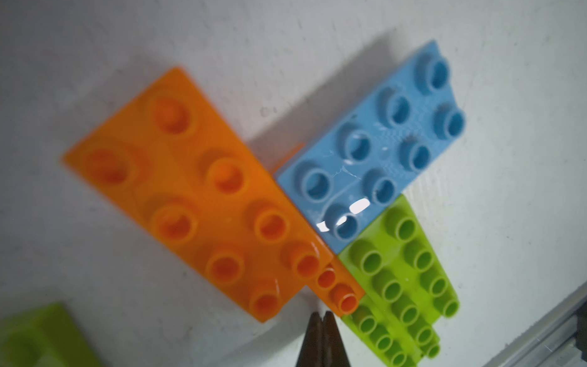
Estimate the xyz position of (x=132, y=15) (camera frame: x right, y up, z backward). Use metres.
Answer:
(-0.039, 0.038, -0.059)

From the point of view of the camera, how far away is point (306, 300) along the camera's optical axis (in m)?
0.09

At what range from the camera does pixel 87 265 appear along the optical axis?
0.07 m

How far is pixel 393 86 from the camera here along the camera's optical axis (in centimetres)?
6.3

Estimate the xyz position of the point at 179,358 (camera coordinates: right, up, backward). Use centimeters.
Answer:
(-4.3, -6.2, -7.9)

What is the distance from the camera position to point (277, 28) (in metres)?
0.07

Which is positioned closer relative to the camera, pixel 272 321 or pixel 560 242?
pixel 272 321

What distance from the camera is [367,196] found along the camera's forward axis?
6.8 centimetres

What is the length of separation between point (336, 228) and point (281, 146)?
0.03 metres

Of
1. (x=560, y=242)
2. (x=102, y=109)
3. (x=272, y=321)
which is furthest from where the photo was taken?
(x=560, y=242)

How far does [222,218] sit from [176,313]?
4.3 centimetres

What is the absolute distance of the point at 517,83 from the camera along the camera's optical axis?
0.09m

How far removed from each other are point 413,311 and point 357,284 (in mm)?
34

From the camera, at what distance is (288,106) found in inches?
2.76

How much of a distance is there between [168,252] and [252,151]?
4.2cm

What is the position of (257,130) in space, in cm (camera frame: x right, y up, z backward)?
(-1.1, 1.5, -7.0)

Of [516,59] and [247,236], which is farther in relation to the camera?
[516,59]

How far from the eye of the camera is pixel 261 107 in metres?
0.07

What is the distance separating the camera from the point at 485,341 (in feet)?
0.42

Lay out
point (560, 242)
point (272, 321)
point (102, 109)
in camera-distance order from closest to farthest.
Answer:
point (102, 109)
point (272, 321)
point (560, 242)

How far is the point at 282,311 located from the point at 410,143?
0.08 meters

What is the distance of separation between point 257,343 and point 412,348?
74mm

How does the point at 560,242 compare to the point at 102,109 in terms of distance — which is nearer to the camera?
the point at 102,109
